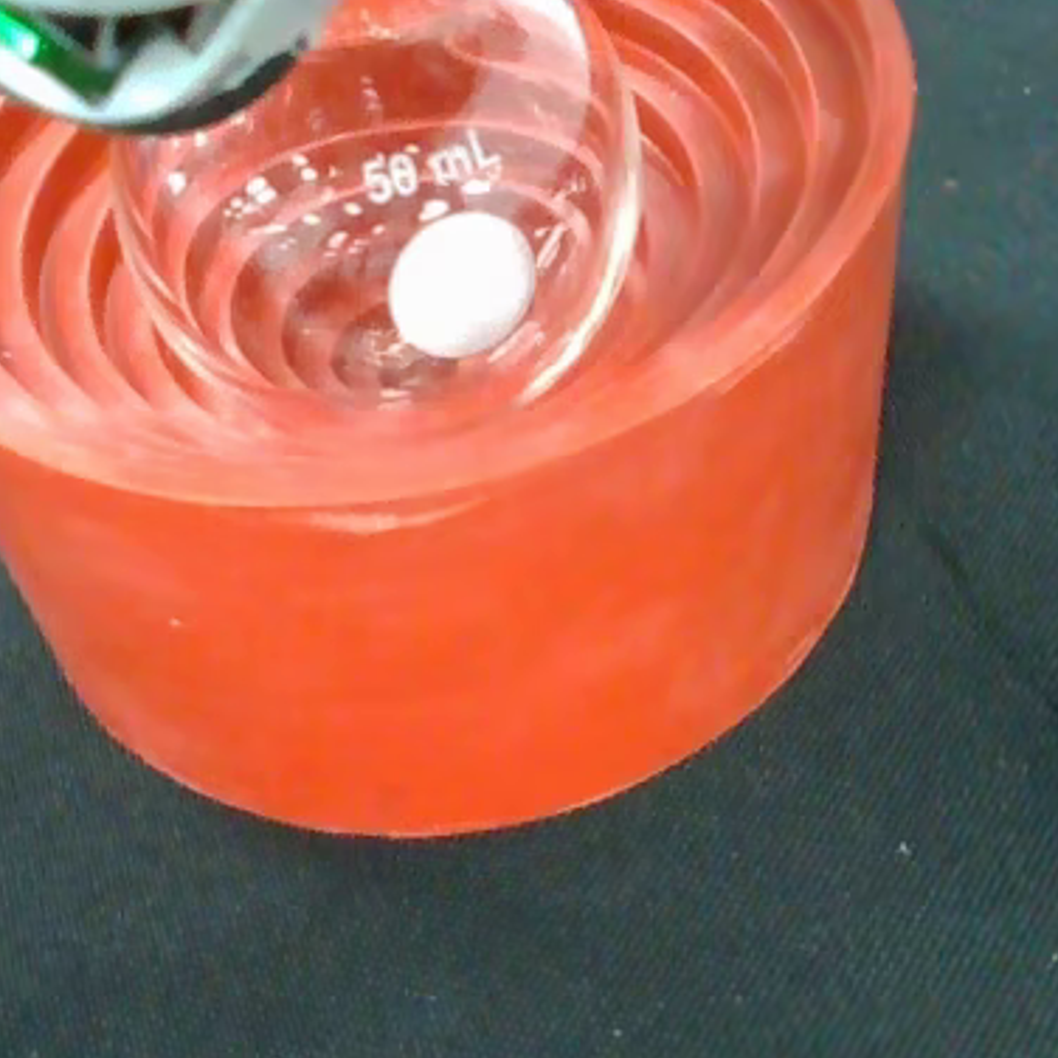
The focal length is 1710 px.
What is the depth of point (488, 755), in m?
0.155
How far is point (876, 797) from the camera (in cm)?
16.1
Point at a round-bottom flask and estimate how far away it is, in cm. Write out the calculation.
Position in the image: (409, 226)
Edges: (205, 376), (604, 32)
Size in the image = √((604 - 205)² + (376 - 32)²) = 527 px
Actual size ≈ 4.7 cm
Distance from the camera = focal length · actual size / size in the image = 1710 · 4.7 / 527 = 15.3 cm
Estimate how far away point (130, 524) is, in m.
0.137
